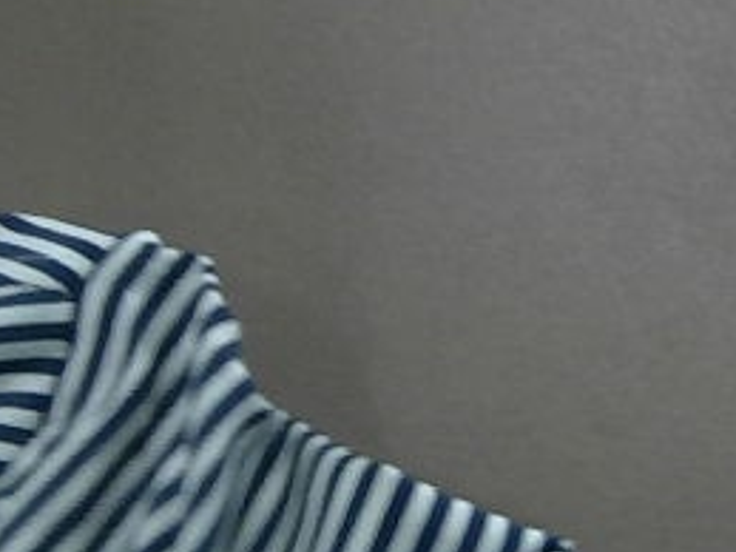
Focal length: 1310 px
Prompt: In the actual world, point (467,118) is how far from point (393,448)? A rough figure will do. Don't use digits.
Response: sixty-five millimetres

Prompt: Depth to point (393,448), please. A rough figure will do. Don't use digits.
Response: two hundred twenty-eight millimetres

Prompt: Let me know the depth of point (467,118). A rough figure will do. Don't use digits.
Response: two hundred forty-nine millimetres

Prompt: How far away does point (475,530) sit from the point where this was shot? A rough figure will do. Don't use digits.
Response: two hundred one millimetres

